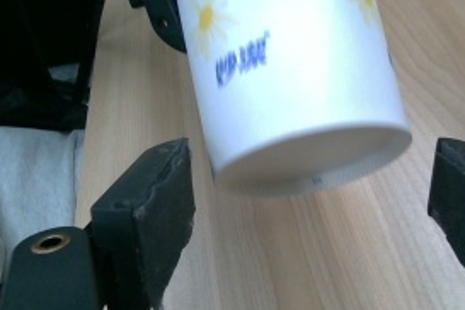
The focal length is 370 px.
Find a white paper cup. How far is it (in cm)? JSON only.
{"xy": [302, 104], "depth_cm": 8.3}
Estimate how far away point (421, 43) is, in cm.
25.7
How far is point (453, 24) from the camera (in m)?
0.260
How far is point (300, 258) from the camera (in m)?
0.189
